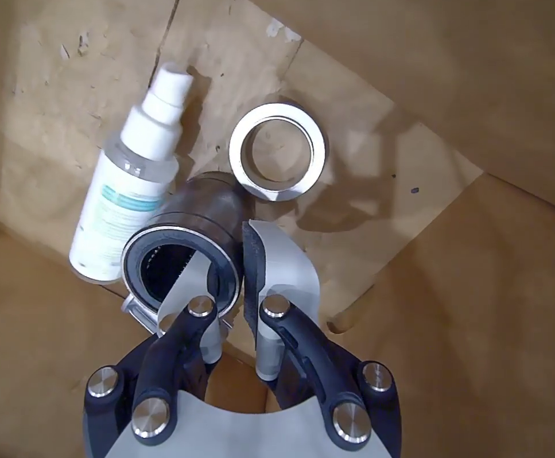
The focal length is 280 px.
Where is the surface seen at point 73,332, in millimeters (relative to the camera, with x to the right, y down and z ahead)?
(-148, 75, 187)

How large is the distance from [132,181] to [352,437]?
0.479 ft

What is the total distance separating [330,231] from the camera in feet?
0.60

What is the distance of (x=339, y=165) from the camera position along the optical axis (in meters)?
0.17

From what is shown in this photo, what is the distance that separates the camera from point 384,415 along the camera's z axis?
7.0cm

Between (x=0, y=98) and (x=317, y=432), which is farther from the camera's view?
(x=0, y=98)

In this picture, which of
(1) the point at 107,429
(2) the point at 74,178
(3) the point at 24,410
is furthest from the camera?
(2) the point at 74,178

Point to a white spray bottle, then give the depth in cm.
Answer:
(124, 196), 14.7 cm

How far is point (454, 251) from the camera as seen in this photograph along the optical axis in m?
0.15

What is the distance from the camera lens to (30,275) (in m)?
0.20

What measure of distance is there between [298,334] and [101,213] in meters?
0.14

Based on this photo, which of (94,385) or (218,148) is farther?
(218,148)

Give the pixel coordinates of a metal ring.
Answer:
[278,151]

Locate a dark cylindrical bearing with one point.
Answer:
(196, 219)

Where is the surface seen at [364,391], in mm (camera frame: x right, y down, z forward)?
(22, 43, 72)

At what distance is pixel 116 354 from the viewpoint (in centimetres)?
19.1

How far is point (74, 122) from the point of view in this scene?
17.1cm

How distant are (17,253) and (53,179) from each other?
0.249 ft

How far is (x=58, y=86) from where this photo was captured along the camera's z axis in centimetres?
16.2

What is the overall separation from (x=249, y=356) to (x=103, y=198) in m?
0.17
